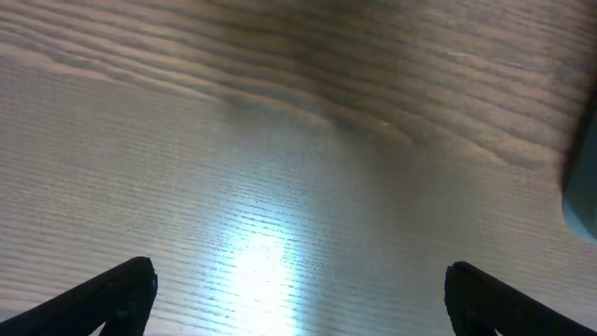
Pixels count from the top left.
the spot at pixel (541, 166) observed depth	0.23 m
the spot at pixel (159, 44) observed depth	0.21 m
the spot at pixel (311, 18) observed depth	0.21 m
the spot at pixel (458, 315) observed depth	0.09 m
